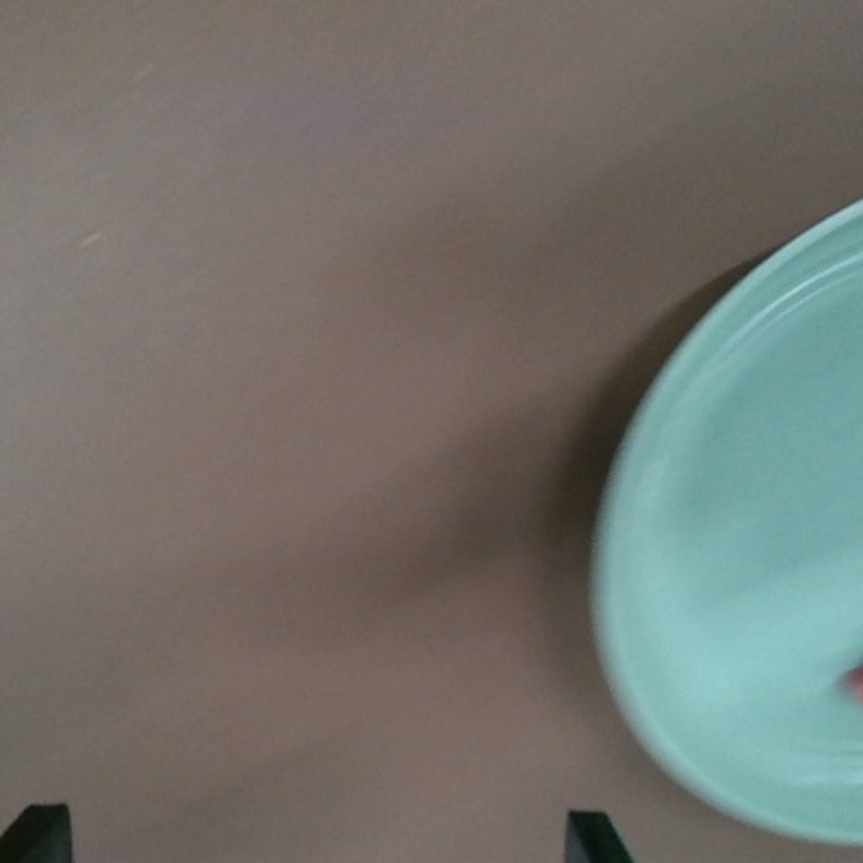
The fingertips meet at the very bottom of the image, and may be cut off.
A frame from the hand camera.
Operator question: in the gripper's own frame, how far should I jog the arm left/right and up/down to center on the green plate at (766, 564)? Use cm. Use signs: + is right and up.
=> [12.7, 3.7]
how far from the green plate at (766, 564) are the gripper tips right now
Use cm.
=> 16.0
